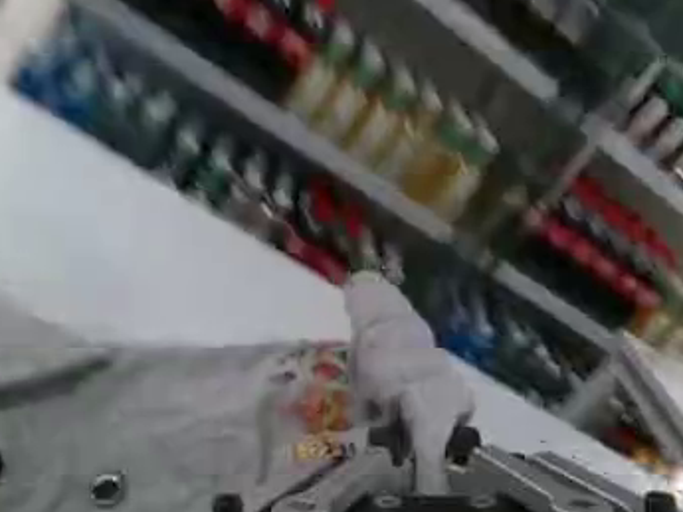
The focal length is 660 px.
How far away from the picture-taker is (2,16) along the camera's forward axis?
45.13 inches

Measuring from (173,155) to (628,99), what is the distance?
0.867 metres

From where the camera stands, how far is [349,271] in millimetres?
1407

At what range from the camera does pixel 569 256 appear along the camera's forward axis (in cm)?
145.1

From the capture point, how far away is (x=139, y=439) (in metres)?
0.312

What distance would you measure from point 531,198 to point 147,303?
98.1 centimetres

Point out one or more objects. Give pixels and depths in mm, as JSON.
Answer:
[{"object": "shirt", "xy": [46, 477], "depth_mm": 267}]

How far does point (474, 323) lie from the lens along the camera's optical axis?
4.966 feet

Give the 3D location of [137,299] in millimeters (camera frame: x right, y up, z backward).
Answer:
(-123, -27, -404)

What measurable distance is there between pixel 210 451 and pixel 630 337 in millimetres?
1187

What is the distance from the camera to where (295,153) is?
1.489m

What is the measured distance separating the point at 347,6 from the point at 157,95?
0.491m

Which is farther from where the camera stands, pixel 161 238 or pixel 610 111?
pixel 610 111

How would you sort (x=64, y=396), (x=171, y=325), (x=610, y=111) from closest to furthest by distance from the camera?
(x=64, y=396) → (x=171, y=325) → (x=610, y=111)

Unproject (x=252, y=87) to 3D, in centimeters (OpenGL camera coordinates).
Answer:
(-16.6, 31.7, -126.1)

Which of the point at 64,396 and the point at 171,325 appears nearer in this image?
the point at 64,396

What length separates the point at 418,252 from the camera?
4.908ft

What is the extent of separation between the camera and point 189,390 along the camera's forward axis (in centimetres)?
36.1
